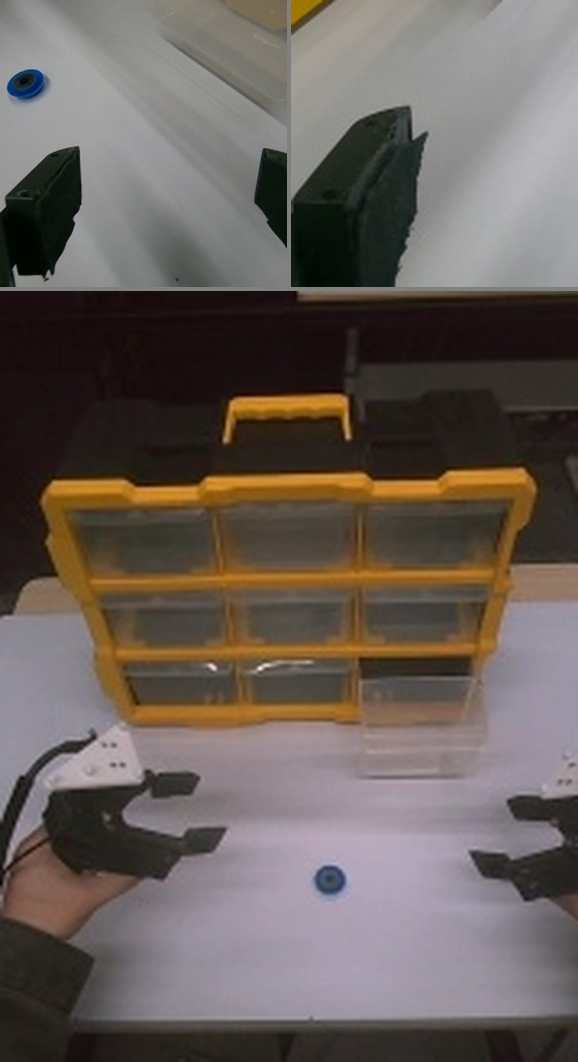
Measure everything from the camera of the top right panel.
1. Relative to pixel (538, 202), how far back does pixel (354, 103) sit? Give it in mm.
about 38 millimeters
2. Relative to pixel (455, 105), how far back does pixel (460, 8) sit? Give it in mm.
about 40 millimeters
3. Relative to pixel (519, 124), how far back does pixel (450, 17) sit? Give it in mm.
about 45 millimeters
4. Let me know the depth of pixel (315, 74). Give it in mm.
about 267 millimeters
5. What's the 3D distance pixel (460, 8) to pixel (354, 103)? Give it in mm.
about 85 millimeters
6. Give me the direct distance from pixel (315, 74) to pixel (450, 17). Give it in mm.
about 79 millimeters
7. Next, the distance between pixel (519, 124) and pixel (455, 105). Give it in mm.
about 32 millimeters
